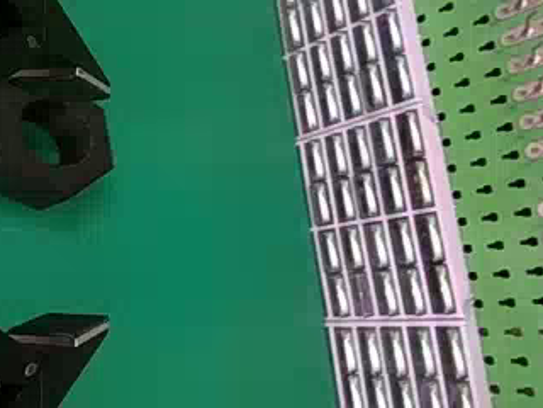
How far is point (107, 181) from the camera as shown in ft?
1.15

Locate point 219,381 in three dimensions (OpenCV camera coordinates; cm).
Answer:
(-6.0, 20.5, 42.0)

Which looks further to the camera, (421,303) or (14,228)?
(421,303)

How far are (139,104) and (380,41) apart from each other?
1.339 feet

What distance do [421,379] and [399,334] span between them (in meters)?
0.07

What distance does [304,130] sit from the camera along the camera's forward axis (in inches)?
26.50

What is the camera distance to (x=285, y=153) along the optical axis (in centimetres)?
64.1

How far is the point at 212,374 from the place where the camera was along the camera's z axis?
0.41 m

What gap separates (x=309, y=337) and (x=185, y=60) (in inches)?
17.91

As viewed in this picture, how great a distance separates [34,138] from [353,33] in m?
0.52

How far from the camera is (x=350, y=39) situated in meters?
0.62

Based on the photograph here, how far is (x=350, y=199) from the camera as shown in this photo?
623 millimetres

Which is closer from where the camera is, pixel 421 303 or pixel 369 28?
pixel 421 303

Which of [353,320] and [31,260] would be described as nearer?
[31,260]

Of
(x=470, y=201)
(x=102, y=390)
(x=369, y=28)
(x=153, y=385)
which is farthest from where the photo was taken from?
(x=470, y=201)

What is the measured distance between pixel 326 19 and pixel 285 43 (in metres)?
0.09

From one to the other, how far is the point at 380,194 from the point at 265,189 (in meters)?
0.19

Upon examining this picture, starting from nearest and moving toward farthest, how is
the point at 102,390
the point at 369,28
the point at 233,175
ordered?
the point at 102,390 < the point at 233,175 < the point at 369,28

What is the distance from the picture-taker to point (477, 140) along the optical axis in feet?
2.13

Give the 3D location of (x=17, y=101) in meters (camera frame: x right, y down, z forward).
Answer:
(-0.170, -0.069, 0.246)

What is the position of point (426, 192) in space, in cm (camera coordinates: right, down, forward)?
(23.7, -1.7, 55.7)

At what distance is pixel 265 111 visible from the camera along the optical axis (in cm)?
61.0

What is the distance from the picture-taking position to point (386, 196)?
59.0 cm
